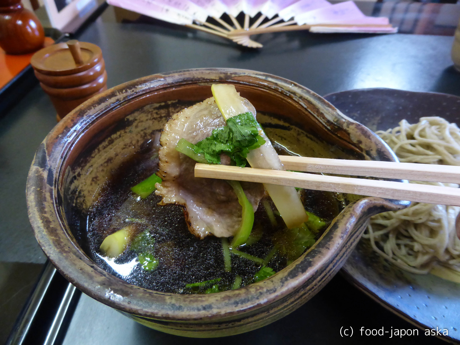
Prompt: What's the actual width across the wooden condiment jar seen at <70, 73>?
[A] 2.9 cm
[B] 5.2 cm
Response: B

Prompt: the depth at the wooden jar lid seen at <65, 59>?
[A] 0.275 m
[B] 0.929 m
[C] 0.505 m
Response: A

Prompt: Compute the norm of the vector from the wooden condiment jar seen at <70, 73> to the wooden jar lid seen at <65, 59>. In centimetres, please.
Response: 1.9 cm.

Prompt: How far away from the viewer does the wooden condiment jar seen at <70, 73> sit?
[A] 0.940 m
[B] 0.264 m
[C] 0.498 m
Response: B

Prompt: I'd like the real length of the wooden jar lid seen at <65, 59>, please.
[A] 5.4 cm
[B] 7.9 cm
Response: A

